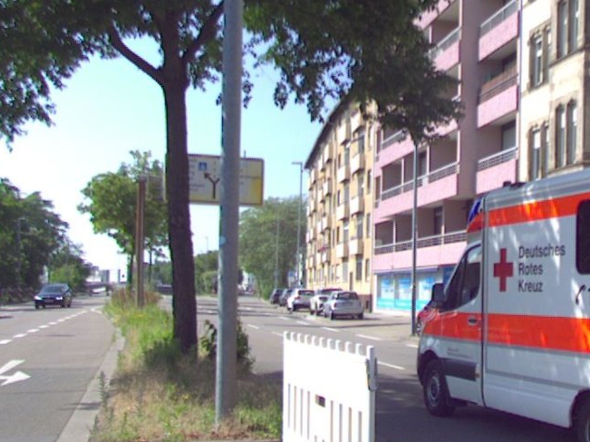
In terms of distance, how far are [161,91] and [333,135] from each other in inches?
2334

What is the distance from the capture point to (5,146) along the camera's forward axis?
1649 cm

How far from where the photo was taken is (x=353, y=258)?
203 feet

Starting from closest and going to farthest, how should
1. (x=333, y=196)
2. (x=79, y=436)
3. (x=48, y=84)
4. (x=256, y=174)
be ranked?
(x=79, y=436) → (x=48, y=84) → (x=256, y=174) → (x=333, y=196)

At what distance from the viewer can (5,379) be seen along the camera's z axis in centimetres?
1580

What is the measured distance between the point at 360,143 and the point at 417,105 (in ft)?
152

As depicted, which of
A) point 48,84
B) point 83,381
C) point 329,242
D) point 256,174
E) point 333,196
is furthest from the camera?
point 329,242

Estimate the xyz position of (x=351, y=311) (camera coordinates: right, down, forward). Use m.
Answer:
(2.83, 4.33, 44.38)

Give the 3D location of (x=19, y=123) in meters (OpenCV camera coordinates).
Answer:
(-4.95, -1.70, 17.18)

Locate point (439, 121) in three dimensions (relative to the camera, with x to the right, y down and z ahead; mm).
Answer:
(2608, -1712, 16113)

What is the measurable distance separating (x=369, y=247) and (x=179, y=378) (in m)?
43.5

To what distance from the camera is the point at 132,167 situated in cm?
5436

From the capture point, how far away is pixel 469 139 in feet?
126

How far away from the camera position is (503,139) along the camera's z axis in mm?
38338

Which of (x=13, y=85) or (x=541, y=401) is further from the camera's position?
(x=13, y=85)

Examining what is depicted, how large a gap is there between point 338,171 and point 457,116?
5394 cm

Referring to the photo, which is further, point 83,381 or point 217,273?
point 83,381

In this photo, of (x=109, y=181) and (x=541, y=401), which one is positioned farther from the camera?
(x=109, y=181)

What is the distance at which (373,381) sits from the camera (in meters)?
5.38

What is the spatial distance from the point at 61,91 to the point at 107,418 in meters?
8.77

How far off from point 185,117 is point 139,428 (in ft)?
25.8

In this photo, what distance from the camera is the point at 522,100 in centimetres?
3347

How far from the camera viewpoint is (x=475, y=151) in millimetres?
38328
